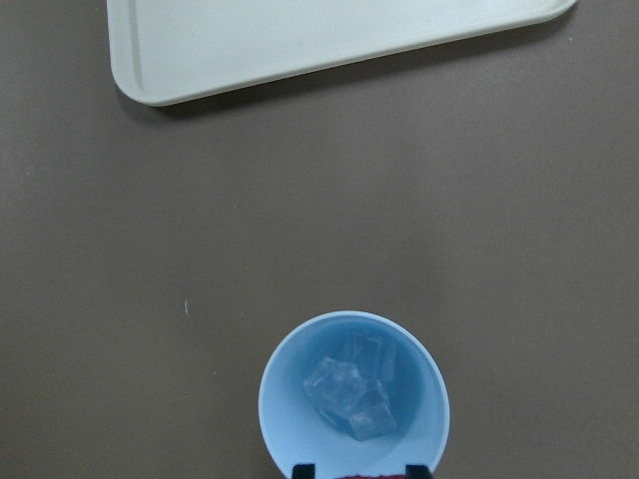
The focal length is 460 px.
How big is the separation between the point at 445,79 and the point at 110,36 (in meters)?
0.230

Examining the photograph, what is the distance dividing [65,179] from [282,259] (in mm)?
165

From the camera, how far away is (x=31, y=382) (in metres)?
0.299

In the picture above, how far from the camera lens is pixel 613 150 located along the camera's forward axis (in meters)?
0.263

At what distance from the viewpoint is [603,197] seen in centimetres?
26.0

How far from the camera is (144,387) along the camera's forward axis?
28.6 cm

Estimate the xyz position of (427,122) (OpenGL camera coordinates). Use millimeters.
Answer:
(65, 71, -282)

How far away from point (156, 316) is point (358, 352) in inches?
5.24

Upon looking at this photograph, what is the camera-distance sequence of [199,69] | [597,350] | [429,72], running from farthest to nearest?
[199,69]
[429,72]
[597,350]

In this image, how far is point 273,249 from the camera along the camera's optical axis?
28.6cm

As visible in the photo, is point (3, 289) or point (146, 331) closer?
point (146, 331)

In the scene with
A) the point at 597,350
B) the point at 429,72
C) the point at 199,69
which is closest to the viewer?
the point at 597,350

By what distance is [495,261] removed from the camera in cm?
26.4

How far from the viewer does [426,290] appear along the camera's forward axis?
268 millimetres

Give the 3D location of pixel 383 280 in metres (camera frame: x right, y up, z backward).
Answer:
(0.037, -0.025, -0.273)

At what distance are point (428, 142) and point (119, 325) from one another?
226mm

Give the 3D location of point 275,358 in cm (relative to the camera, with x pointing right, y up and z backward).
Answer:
(-1.9, -5.1, -19.4)

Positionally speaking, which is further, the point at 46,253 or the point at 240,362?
the point at 46,253

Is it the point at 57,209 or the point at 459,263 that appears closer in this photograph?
the point at 459,263

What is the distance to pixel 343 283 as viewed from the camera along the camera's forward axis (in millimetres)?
276

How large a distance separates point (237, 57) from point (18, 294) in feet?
0.712

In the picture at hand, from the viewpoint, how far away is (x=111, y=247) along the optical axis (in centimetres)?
30.4

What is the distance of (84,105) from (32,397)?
0.200 metres
